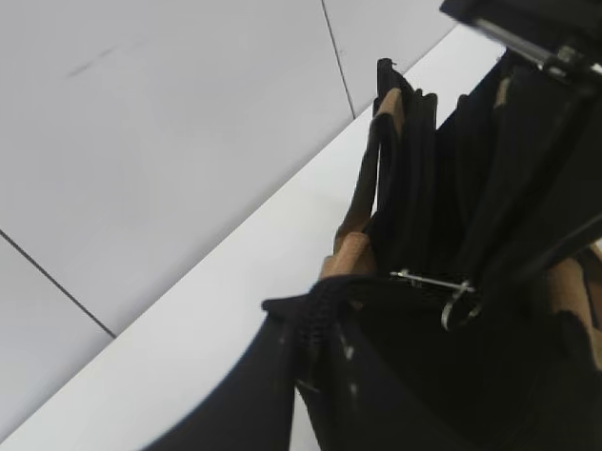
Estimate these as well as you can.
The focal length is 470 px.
> Estimate the distance between the camera and point column 292, row 355.
~9.0 cm.
> What distance separates point column 125, row 50 from the camera?
~38.8 cm.
> From where this photo was taken, how far away is point column 143, row 205?
~46.1 cm.
> How far back from the lens is point column 70, row 137?
~38.8 cm.
